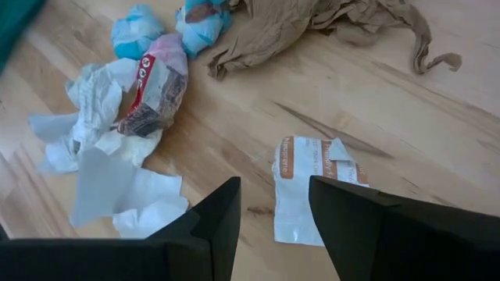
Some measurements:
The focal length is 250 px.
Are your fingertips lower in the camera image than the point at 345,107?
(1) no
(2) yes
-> 2
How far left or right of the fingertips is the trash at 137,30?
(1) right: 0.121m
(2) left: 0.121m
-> 2
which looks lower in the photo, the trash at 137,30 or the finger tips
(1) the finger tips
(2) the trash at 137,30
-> 1
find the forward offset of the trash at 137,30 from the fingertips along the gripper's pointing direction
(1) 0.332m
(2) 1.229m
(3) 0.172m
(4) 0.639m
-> 3
